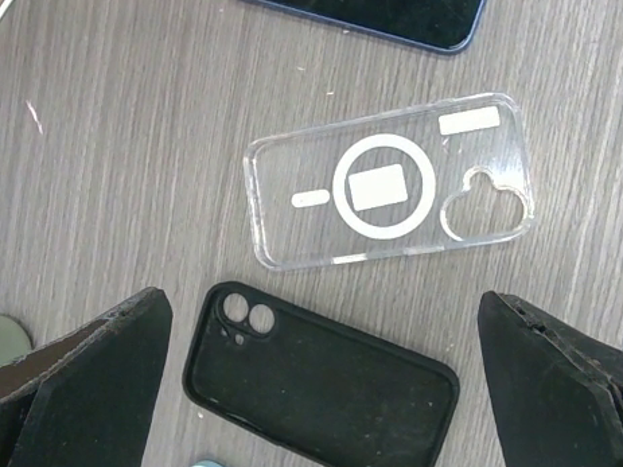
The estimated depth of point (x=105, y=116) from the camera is 372 millimeters.
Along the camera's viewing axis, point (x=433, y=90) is 304 millimeters out.
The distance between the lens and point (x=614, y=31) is 274 millimeters.
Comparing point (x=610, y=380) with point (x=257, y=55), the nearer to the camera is point (x=610, y=380).
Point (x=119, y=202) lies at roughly 370 millimeters from the camera.
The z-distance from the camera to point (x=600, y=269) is 278 millimeters.
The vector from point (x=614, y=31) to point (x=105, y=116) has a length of 295 millimeters.
